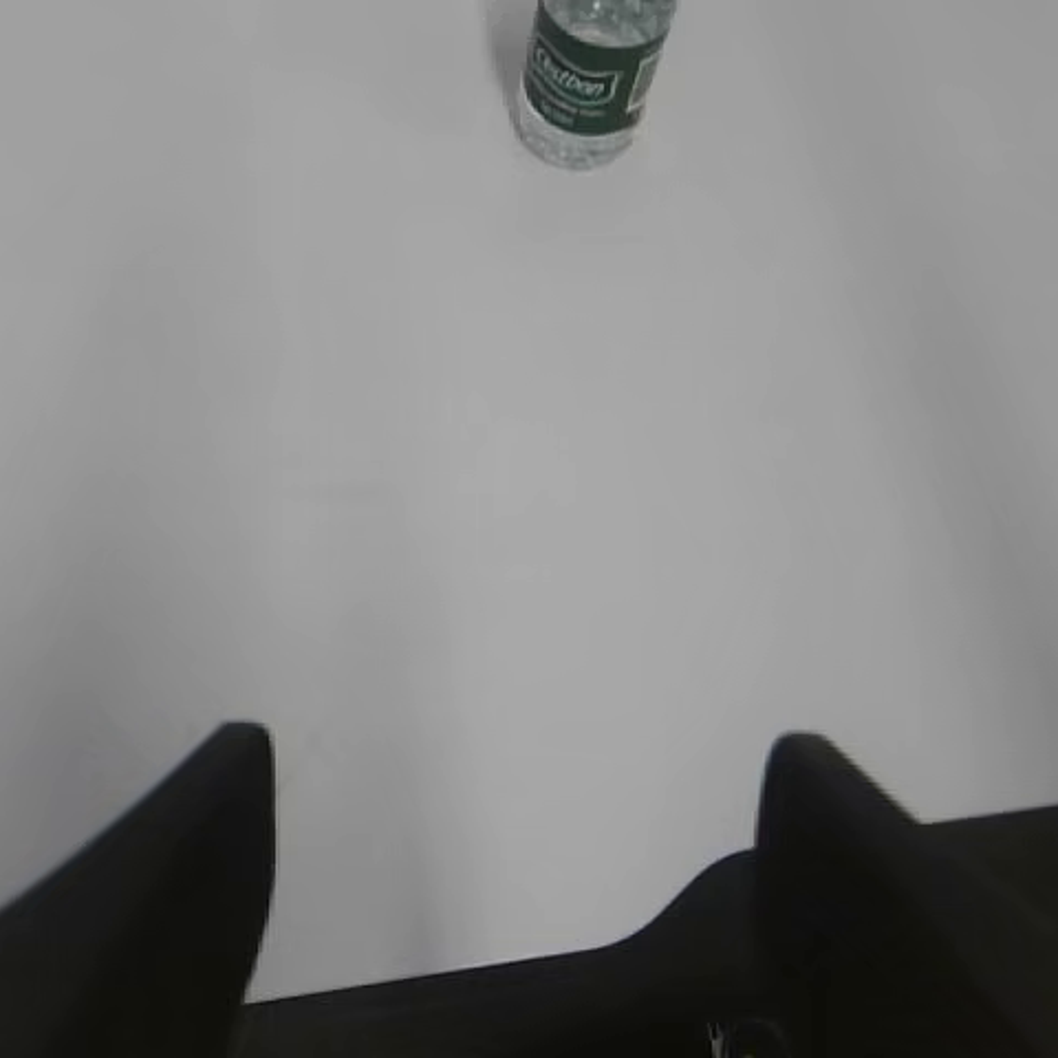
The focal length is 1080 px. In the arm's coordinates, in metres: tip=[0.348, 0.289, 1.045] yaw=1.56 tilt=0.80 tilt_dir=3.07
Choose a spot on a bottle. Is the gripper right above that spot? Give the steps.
Bottle: at (594, 49)
Going straight down, the gripper lands at: (469, 921)
Gap right in the image ~ 0.040 m
Gap up in the image ~ 0.328 m
Image right, in the arm's axes = (cos(yaw), sin(yaw)) = (cos(1.56), sin(1.56)) = (0.011, 1.000)
Image up, in the arm's axes = (-sin(yaw), cos(yaw)) = (-1.000, 0.011)
Move = gap right * image right + gap up * image up = 0.040 * (0.011, 1.000) + 0.328 * (-1.000, 0.011) = (-0.328, 0.044) m
New position = tip + move = (0.348, 0.289) + (-0.328, 0.044) = (0.020, 0.333) m
Length of the move = sqrt((-0.328)**2 + 0.044**2) = 0.331 m
Lined up (within 0.02 m)? 0.331 >= 0.02, so no
